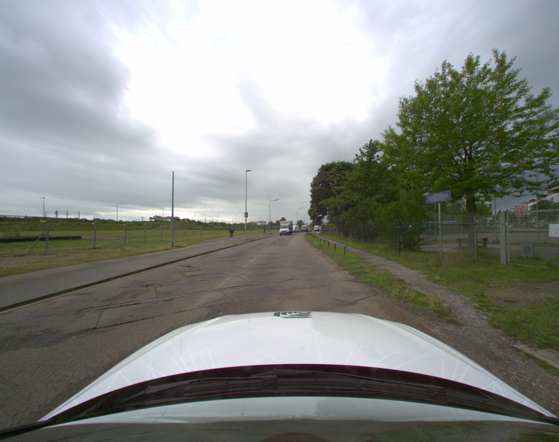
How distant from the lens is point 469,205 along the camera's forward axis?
10561 mm

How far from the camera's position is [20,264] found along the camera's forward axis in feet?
32.7

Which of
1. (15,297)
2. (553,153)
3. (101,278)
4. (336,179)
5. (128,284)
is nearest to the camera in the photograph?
(15,297)

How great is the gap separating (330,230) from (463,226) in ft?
78.8

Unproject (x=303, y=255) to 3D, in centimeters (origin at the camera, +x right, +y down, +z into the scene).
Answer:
(131, 185, 1248)

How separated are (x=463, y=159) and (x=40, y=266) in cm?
1786

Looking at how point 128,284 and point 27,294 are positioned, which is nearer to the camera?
point 27,294

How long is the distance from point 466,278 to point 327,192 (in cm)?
3533

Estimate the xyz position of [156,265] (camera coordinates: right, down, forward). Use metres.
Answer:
(-4.82, 1.74, 9.23)

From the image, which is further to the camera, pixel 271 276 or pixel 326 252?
pixel 326 252

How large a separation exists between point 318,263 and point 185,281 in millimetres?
5256

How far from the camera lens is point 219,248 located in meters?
17.3

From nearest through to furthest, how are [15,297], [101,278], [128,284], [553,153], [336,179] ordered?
[15,297] < [128,284] < [101,278] < [553,153] < [336,179]

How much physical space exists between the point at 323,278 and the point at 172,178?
14.2 meters

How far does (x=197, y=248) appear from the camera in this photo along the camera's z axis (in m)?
17.1

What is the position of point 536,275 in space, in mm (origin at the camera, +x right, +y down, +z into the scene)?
(7521, 1568, 6389)

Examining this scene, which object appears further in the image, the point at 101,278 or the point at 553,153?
the point at 553,153

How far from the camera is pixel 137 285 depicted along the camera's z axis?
6462mm

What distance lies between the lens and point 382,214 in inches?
565

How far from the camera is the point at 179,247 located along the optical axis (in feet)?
57.1

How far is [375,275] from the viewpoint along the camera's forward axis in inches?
270

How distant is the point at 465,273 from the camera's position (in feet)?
22.4

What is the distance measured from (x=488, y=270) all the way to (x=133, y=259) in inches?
553
